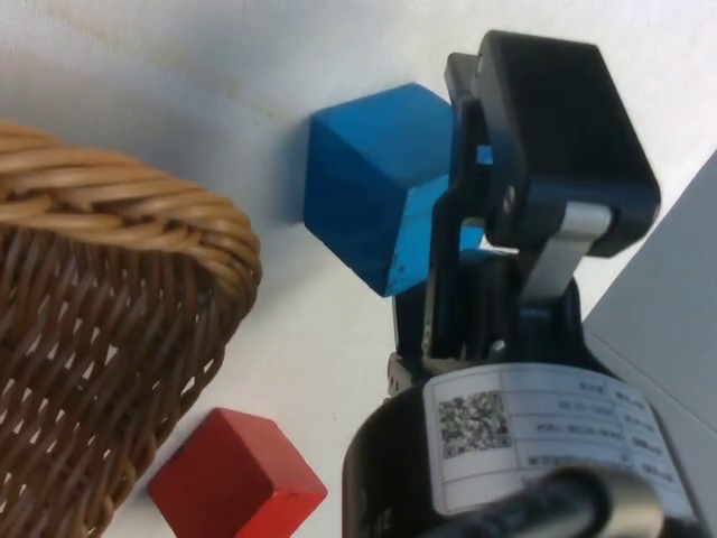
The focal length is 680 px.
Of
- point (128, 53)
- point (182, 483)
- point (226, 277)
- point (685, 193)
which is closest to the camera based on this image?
point (226, 277)

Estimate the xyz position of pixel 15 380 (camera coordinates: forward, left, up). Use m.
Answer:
(0.184, 0.092, -0.027)

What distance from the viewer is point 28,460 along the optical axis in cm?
18.4

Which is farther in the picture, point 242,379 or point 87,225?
point 242,379

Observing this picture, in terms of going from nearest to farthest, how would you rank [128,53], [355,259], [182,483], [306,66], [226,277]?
[226,277], [128,53], [306,66], [355,259], [182,483]

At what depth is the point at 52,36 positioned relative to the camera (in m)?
0.160

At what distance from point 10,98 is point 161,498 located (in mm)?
197

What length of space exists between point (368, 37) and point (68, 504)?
0.166 meters

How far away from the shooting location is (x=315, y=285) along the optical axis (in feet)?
0.972

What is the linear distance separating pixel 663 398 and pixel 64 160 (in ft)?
4.105

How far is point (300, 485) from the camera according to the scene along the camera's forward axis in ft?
0.997

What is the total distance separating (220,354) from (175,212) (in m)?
0.053

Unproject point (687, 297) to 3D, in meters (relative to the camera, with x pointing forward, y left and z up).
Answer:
(1.164, -0.553, -0.028)

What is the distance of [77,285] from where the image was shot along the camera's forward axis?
0.173 metres

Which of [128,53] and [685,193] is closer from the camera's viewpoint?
[128,53]

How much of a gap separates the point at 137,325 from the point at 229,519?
143mm

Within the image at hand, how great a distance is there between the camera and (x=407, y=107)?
0.793ft

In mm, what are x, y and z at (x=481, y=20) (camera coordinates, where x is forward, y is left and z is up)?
(258, -45, 98)

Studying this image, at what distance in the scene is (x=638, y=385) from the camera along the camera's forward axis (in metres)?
1.224

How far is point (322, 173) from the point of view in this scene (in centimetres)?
23.9

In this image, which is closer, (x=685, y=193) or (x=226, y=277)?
(x=226, y=277)

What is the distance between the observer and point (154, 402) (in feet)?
0.564

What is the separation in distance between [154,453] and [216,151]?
92 mm
